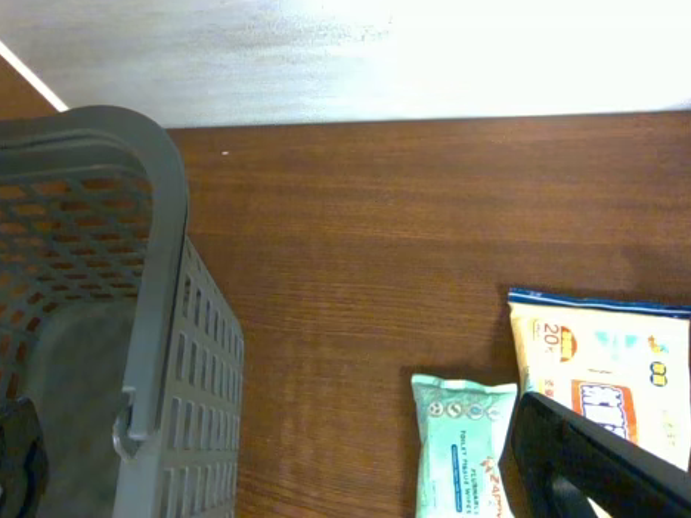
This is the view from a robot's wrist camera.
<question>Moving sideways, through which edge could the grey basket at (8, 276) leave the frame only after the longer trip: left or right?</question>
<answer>right</answer>
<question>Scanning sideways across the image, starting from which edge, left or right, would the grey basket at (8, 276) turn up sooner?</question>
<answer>left</answer>
